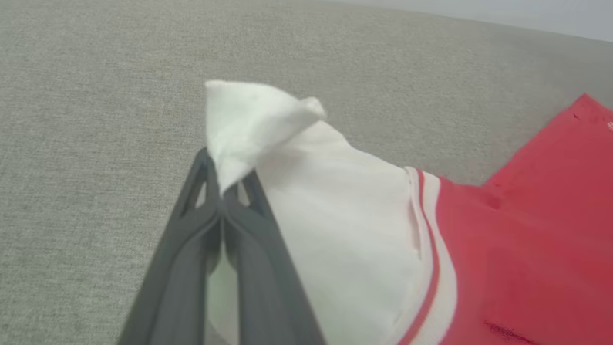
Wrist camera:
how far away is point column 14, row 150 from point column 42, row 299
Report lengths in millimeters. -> Approximately 98 mm.
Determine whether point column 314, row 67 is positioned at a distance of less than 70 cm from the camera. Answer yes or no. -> yes
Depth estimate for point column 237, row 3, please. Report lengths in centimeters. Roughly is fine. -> Close to 39 cm.
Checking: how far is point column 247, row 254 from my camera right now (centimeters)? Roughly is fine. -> It's roughly 7 cm from the lens.
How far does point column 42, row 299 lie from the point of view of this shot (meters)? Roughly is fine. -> 0.16 m or so.
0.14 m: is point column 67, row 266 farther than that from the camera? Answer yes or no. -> yes
